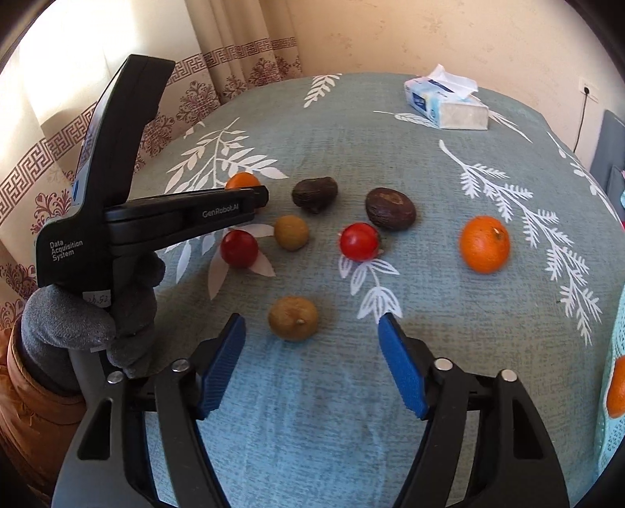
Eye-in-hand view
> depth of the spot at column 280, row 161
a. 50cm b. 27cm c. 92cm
b
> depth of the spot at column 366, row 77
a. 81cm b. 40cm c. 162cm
b
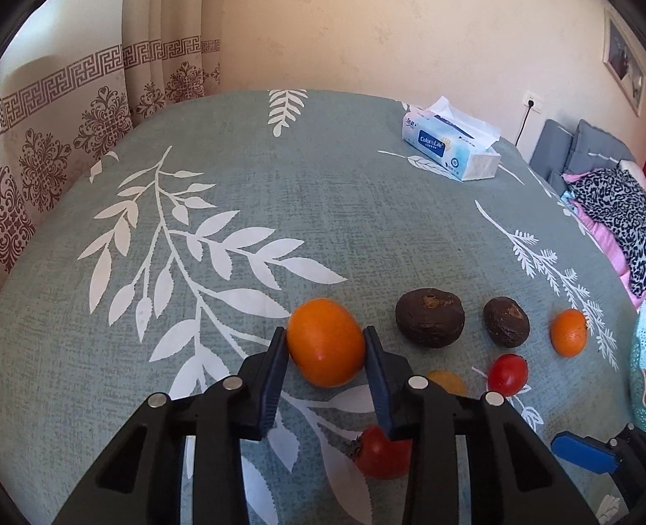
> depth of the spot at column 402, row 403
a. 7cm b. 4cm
a
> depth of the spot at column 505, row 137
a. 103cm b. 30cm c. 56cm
a
